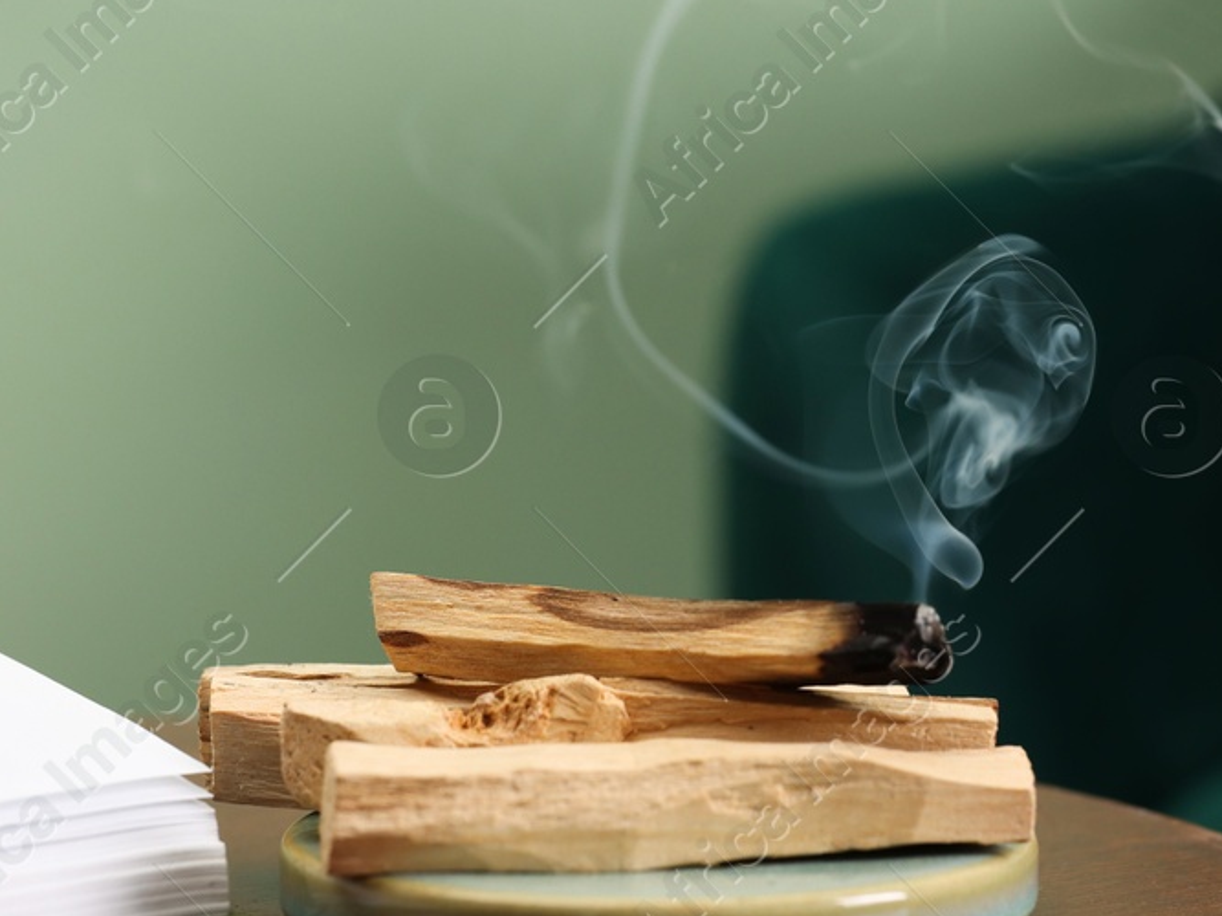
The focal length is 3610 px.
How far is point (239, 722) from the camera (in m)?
0.58
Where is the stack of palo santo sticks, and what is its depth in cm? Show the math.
Position in the image: (614, 733)
Edge pixels: (198, 728), (1025, 757)
Apparent size = sqrt((1025 - 198)^2 + (757 - 728)^2) = 828 px
Physical size ≈ 12.5 cm
Distance from the camera = focal length * physical size / apparent size = 3610 * 12.5 / 828 = 54.5 cm
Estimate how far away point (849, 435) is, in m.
0.81
